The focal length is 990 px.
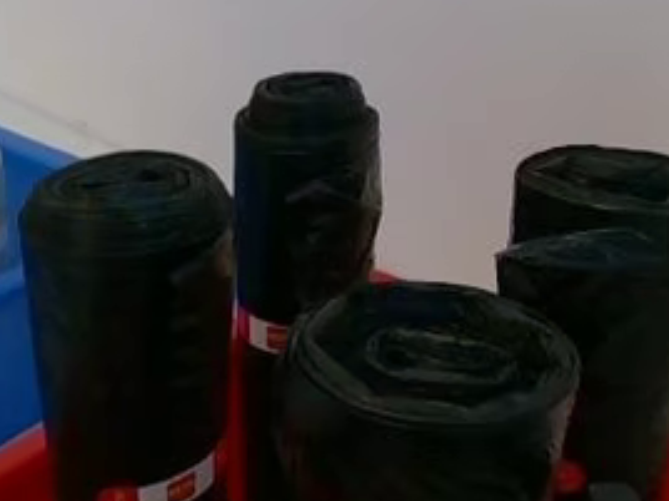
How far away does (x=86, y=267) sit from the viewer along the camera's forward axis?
0.200m

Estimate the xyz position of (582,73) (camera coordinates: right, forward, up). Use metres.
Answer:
(0.099, 0.388, 0.071)

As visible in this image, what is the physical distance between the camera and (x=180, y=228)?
202mm

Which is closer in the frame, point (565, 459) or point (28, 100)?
point (565, 459)

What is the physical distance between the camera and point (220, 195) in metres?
0.212

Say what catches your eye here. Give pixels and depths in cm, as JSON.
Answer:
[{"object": "black roll", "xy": [425, 484], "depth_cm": 15.6}]

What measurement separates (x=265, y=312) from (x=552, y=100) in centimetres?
17.7

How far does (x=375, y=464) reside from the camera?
15.7 cm

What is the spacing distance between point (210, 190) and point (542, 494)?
0.093 meters

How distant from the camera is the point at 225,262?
0.211 metres

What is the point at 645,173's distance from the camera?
228mm

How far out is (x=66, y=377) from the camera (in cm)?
21.6

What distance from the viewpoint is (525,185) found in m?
0.225

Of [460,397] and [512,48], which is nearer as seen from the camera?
[460,397]

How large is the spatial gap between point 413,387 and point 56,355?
9.0 centimetres

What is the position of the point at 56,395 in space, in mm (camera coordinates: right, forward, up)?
(-62, 221, -32)

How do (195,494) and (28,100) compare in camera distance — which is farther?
(28,100)

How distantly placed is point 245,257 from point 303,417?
0.125m
